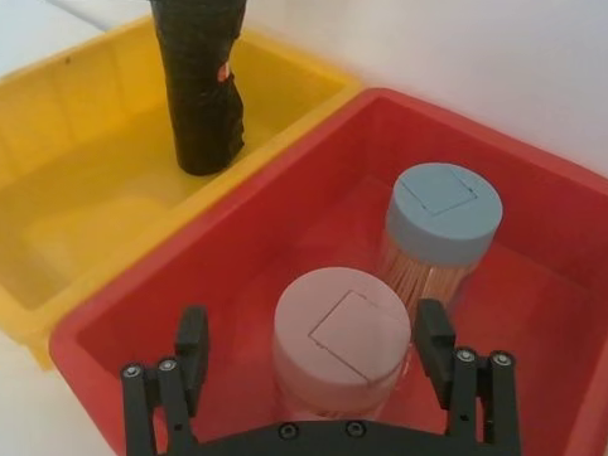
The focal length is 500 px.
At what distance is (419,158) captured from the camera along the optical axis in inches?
12.49

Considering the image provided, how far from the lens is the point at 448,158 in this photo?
0.305 m

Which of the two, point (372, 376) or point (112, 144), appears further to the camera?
point (112, 144)

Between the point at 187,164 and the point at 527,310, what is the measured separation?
23.4 cm

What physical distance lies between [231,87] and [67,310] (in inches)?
7.10

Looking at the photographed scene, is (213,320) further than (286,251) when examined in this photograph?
No

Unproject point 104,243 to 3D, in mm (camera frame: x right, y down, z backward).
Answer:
(-124, 10, -304)

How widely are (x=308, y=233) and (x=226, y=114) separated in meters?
0.094

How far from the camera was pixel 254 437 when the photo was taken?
111 millimetres

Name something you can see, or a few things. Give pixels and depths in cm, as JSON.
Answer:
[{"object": "pink-lidded jar", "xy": [339, 336], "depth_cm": 17.8}, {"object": "blue-lidded jar", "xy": [440, 223], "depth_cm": 21.9}]

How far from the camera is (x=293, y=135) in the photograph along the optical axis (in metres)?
0.275

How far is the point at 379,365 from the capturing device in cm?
17.1

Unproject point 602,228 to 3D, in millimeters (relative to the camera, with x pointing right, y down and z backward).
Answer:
(160, 0, -270)

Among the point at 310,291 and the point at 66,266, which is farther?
the point at 66,266

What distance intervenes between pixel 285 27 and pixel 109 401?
0.279m

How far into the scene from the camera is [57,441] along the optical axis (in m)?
0.230

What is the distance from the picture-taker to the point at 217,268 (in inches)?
9.74

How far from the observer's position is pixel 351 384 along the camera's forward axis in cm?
16.8
